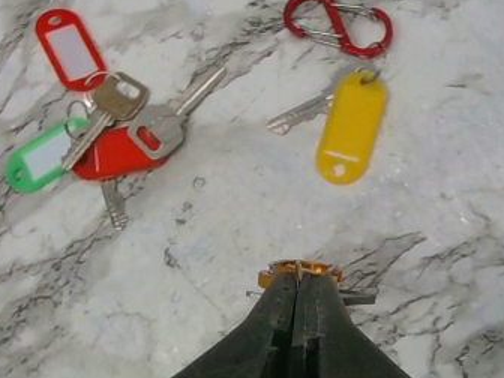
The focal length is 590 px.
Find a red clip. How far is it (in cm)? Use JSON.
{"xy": [336, 38], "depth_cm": 25.4}
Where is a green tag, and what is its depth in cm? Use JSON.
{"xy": [33, 165], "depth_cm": 28.0}
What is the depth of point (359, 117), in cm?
25.0
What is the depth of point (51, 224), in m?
0.28
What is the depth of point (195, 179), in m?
0.26
